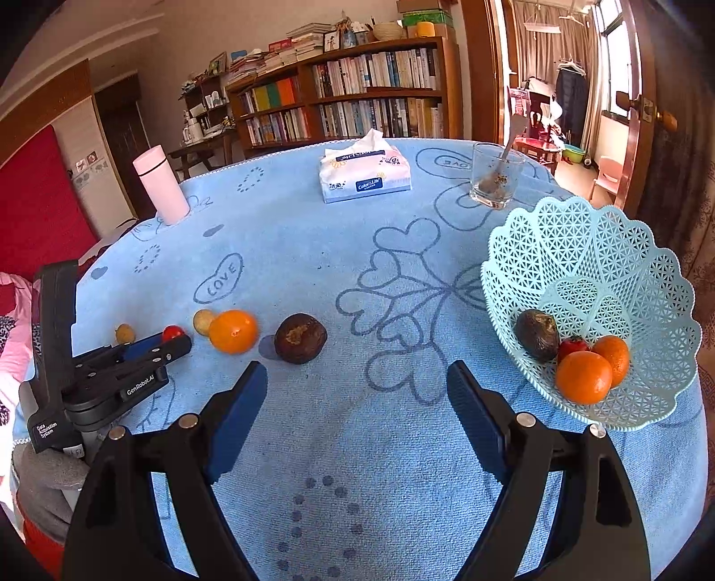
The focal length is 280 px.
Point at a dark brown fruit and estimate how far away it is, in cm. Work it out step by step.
Location: (301, 335)
Endpoints: (287, 361), (311, 316)
Size in pixels = √((311 - 287)² + (361 - 316)²) = 51 px
Physical size ≈ 3.9 cm
Depth = focal length × physical size / size in pixels = 280 × 3.9 / 51 = 21.4 cm
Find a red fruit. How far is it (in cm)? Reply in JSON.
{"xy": [574, 343], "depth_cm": 14.7}
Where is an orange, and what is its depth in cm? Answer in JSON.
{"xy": [234, 330], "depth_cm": 20.4}
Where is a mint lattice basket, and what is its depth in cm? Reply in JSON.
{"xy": [584, 265], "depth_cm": 20.1}
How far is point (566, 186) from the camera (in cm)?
208.3
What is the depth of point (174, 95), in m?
2.167
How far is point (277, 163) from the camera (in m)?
0.485
